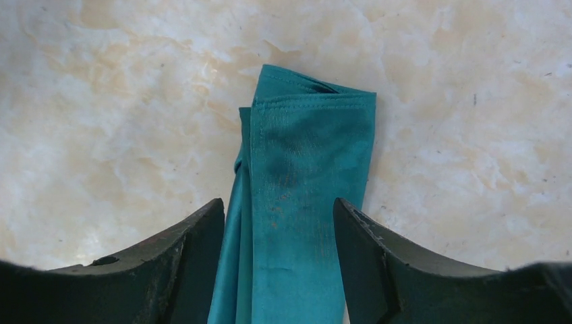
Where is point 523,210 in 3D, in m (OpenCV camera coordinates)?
(0.152, 0.030, 0.185)

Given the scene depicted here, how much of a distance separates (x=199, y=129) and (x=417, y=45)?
16.0cm

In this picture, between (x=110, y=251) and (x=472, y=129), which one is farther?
(x=110, y=251)

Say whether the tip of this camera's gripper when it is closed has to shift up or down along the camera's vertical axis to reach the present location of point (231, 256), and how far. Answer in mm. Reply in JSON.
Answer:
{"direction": "down", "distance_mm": 44}

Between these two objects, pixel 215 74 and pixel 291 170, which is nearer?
pixel 291 170

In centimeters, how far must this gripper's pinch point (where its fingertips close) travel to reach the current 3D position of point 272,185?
3.4

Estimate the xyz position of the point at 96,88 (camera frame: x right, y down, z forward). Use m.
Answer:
(-0.148, -0.059, 0.225)

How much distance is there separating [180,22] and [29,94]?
14.1 centimetres

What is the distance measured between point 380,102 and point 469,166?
71mm

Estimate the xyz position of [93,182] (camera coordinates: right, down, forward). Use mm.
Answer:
(-154, 15, 230)

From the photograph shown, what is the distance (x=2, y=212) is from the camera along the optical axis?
0.245 meters

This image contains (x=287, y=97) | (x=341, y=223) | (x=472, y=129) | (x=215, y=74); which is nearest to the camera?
(x=341, y=223)

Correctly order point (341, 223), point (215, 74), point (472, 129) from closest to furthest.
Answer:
point (341, 223) < point (472, 129) < point (215, 74)

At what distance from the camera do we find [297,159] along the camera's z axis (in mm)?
180

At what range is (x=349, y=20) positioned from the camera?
195 mm

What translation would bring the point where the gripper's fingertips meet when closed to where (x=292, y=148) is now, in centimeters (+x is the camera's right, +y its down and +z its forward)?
(0.8, -3.0, 2.8)

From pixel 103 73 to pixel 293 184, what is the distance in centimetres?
17.2

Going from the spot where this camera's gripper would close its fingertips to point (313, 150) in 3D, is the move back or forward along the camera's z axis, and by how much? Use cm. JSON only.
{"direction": "forward", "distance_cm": 3.0}

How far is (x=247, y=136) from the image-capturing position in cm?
17.5

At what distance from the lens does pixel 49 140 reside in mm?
234

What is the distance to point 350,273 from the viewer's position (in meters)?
0.111

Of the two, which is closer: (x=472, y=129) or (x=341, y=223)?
(x=341, y=223)

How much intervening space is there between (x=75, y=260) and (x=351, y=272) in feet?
0.784

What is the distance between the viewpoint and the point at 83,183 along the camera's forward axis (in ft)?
0.760

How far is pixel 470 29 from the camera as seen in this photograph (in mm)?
184

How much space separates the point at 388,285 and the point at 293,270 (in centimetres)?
13.3

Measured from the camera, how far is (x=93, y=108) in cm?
22.6
